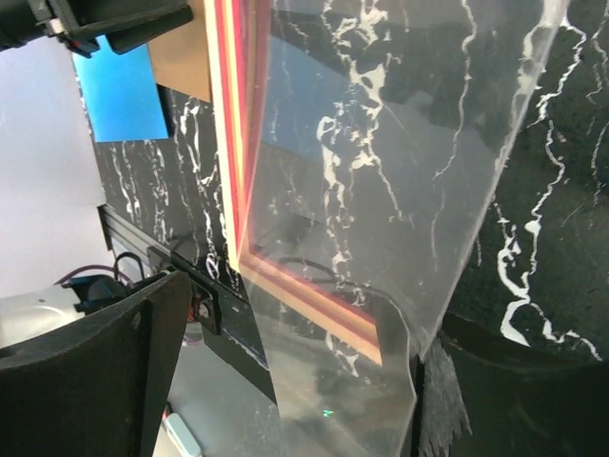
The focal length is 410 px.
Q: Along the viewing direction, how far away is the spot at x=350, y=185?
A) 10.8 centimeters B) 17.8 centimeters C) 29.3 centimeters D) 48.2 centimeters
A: C
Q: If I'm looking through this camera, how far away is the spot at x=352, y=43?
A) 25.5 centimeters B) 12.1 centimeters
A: A
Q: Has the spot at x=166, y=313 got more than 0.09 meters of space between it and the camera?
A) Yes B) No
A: A
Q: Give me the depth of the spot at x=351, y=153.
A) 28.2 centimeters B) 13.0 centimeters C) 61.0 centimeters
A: A
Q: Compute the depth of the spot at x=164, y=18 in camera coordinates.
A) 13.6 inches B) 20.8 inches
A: A
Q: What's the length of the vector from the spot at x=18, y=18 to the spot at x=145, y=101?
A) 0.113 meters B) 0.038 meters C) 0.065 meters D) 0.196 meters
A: D
